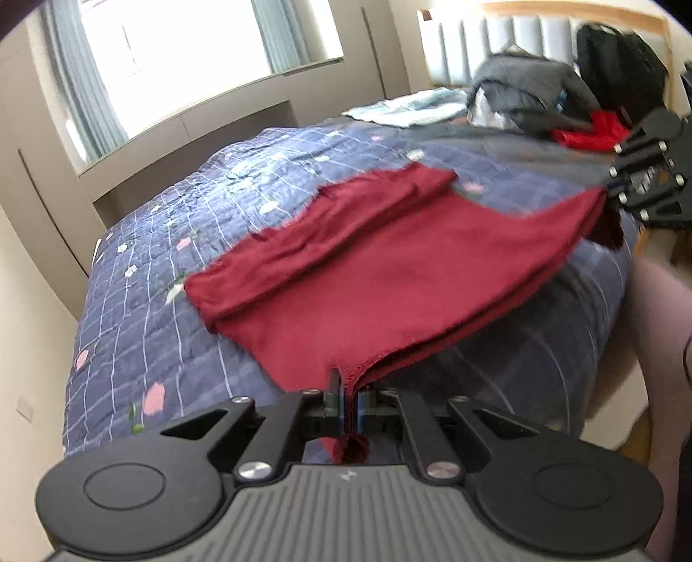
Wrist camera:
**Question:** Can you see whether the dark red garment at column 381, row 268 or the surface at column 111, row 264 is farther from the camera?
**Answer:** That would be the surface at column 111, row 264.

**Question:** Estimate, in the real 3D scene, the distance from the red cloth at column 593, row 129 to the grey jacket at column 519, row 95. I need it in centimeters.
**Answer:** My estimate is 27.7 cm.

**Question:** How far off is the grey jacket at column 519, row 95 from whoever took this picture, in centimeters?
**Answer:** 68.5 cm or so.

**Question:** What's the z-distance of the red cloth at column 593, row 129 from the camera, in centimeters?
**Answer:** 67.0 cm from the camera.

